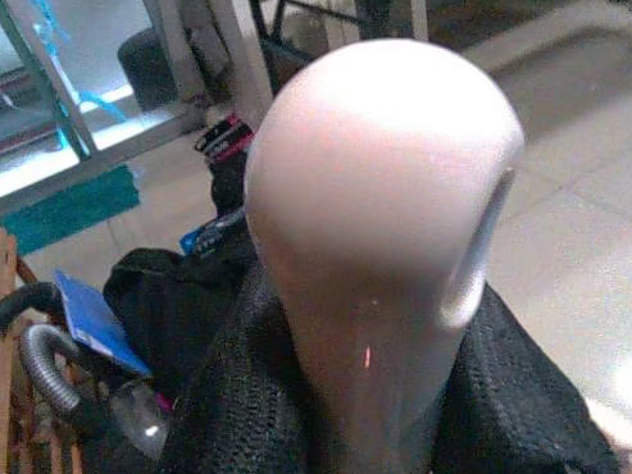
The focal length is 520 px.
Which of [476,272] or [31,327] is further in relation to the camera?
[31,327]

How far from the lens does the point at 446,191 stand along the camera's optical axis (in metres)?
0.056

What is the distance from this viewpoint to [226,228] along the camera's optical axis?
950mm

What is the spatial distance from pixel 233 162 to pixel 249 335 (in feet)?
3.380

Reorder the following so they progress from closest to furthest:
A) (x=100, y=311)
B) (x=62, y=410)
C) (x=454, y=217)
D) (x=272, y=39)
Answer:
(x=454, y=217), (x=62, y=410), (x=100, y=311), (x=272, y=39)

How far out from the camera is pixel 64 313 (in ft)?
2.643

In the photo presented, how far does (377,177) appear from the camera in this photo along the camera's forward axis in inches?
2.19

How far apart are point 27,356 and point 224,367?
720 millimetres

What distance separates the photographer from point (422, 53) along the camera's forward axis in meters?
0.063

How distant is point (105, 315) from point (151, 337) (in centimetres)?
12.9

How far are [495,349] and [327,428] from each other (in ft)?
0.075

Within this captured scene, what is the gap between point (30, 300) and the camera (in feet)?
2.331

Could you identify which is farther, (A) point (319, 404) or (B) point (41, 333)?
(B) point (41, 333)

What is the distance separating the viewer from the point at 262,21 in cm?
119.1

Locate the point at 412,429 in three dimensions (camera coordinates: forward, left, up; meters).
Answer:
(0.064, -0.012, -0.024)

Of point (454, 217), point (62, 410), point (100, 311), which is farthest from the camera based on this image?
point (100, 311)

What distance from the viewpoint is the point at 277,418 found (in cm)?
5.9

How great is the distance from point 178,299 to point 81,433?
0.243 metres

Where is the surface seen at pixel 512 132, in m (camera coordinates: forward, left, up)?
(0.065, -0.024, 0.013)

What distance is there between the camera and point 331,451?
0.068 m

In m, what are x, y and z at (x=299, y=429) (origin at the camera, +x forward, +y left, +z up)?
(0.061, 0.002, -0.022)

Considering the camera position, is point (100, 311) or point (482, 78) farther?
point (100, 311)

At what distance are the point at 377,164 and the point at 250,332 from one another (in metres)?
0.026
